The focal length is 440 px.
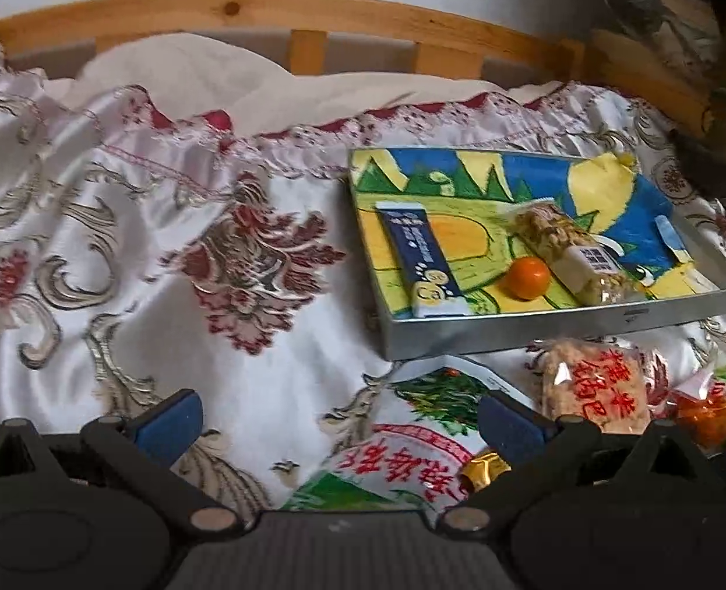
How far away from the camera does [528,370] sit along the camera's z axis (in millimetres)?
253

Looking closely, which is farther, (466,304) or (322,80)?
(322,80)

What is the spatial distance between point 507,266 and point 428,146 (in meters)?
0.171

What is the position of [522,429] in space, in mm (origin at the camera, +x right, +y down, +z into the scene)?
(43, 36, 107)

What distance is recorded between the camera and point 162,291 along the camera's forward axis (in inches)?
8.56

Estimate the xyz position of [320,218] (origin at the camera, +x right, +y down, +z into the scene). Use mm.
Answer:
(-35, -63, 353)

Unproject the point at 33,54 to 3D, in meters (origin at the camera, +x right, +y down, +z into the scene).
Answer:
(-0.403, -0.298, 0.354)

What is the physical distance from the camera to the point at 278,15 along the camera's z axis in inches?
18.16

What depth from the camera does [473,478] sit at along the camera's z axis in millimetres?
171

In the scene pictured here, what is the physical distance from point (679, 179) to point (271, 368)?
0.516 metres

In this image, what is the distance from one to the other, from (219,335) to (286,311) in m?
0.048

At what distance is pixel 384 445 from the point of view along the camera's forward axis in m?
0.187

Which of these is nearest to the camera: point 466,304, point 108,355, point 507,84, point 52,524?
point 52,524

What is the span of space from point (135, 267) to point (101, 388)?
0.102 meters

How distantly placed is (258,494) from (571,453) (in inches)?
5.56

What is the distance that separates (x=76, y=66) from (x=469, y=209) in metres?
0.493

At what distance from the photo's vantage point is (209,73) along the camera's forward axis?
43.2 cm

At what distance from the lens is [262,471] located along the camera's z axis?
184 mm

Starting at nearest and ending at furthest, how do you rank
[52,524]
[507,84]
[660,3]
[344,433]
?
[52,524]
[344,433]
[660,3]
[507,84]

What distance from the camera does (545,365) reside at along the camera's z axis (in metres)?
0.235

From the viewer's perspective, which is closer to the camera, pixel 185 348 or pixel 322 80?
pixel 185 348

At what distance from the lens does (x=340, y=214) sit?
364mm

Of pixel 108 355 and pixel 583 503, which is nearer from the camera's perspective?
pixel 583 503
